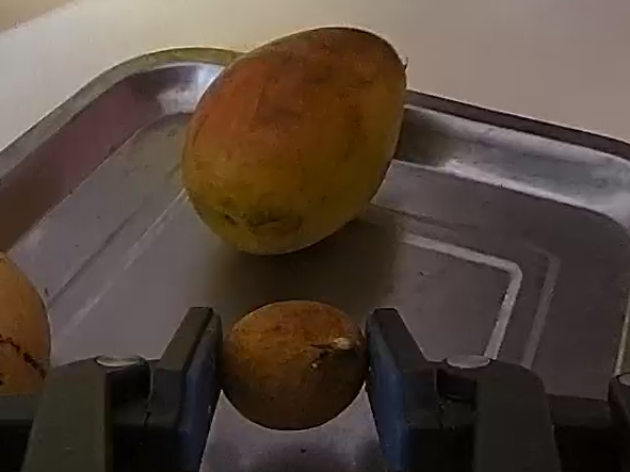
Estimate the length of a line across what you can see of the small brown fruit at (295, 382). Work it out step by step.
True size ≈ 2.2 cm
Edge pixels: (295, 300), (295, 430)
Size in the image = 430 − 300 = 130 px
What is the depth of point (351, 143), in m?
0.19
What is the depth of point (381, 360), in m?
0.12
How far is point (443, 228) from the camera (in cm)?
22.1
